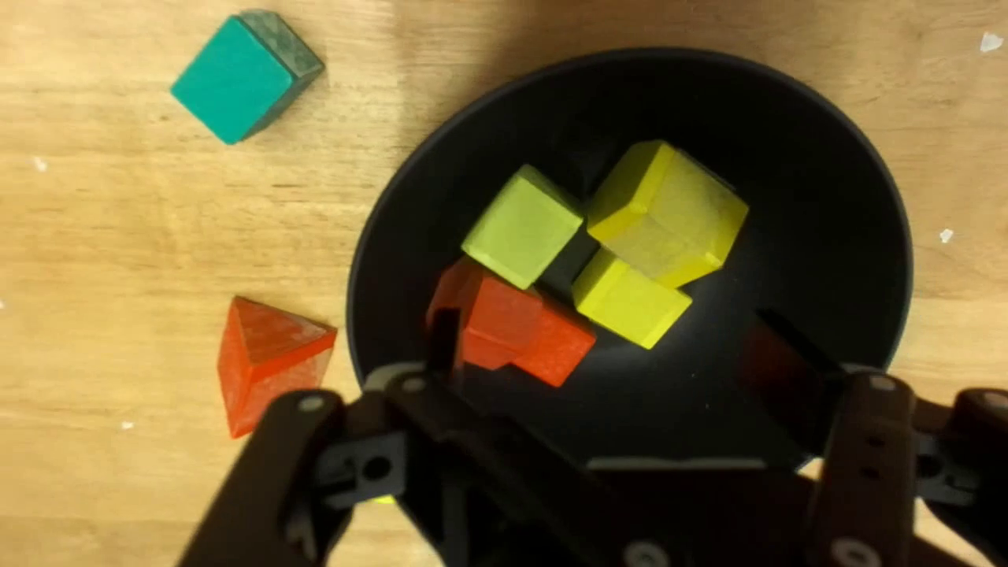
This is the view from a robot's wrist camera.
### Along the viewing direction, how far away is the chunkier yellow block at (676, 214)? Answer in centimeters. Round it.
19 centimeters

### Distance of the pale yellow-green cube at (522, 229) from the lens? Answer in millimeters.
199 millimeters

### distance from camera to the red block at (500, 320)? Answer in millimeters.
208 millimeters

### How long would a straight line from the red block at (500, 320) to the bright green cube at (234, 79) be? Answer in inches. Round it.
4 inches

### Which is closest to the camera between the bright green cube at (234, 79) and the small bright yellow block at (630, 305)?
The bright green cube

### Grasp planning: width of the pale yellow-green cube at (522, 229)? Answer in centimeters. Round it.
3 centimeters

